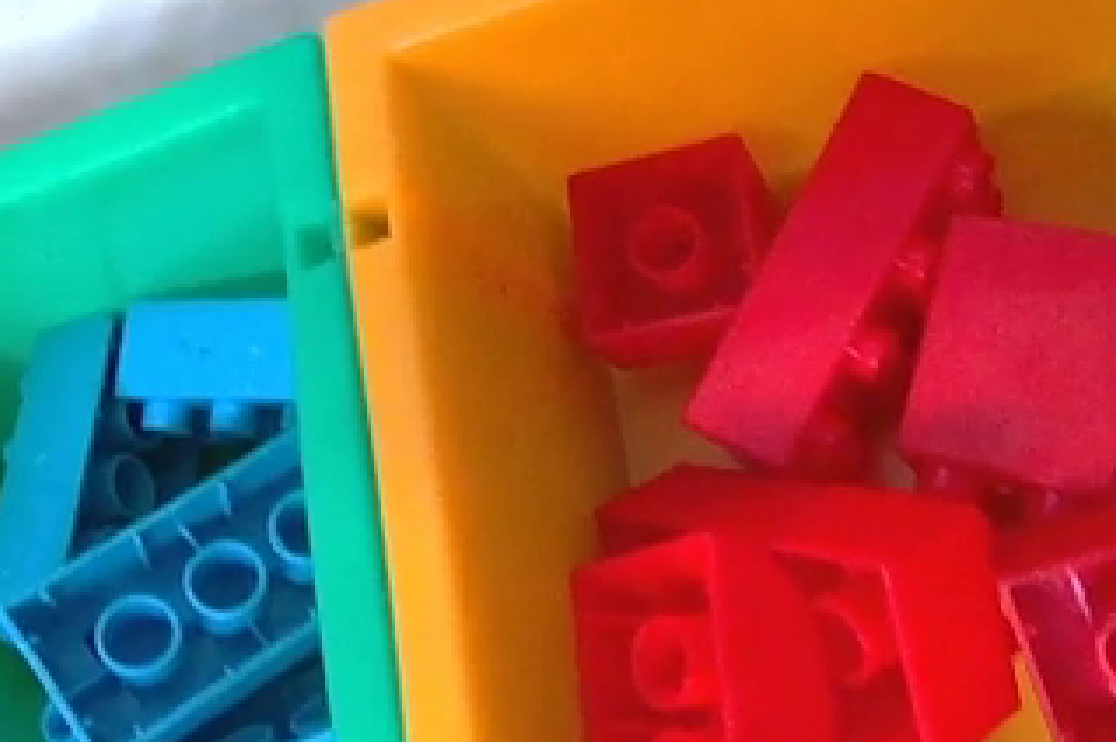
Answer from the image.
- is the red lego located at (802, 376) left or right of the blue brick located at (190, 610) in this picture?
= right
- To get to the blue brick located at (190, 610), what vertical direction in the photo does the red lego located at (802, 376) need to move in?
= down
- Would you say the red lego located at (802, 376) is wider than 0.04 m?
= No.
